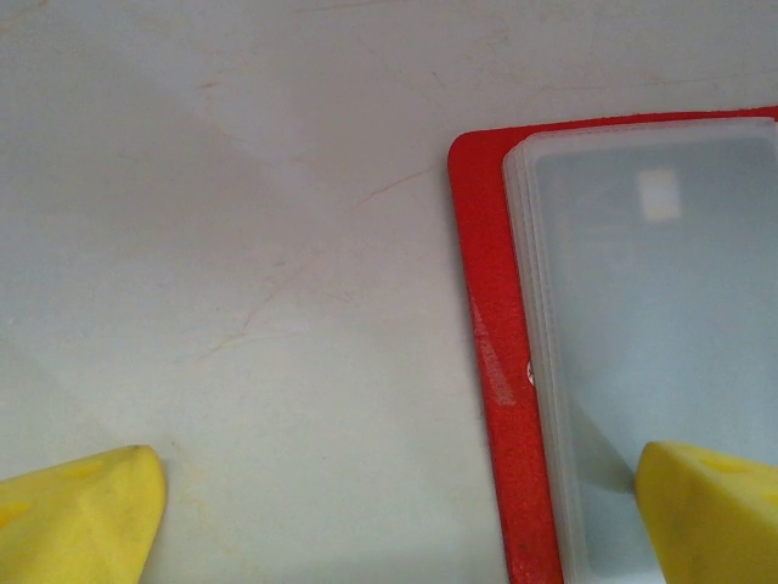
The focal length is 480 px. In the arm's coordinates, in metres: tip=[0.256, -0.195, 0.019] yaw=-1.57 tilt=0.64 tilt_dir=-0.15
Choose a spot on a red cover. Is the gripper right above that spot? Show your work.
Red cover: pixel (477, 155)
Spot straight below the gripper: (394, 464)
Gap right in the picture ≈ 0.019 m
Gap up in the picture ≈ 0.067 m
Picture right, in the arm's axes = (cos(yaw), sin(yaw)) = (cos(-1.57), sin(-1.57)) = (0.001, -1.000)
Picture up, in the arm's axes = (-sin(yaw), cos(yaw)) = (1.000, 0.001)
Move = gap right × picture right + gap up × picture up = 0.019 × (0.001, -1.000) + 0.067 × (1.000, 0.001) = (0.067, -0.019) m
Target = tip + move = (0.256, -0.195) + (0.067, -0.019) = (0.323, -0.214) m
Distance to move = √(0.067² + (-0.019)²) = 0.070 m
Lined up (within 0.02 m)? 0.070 ≥ 0.02, so no
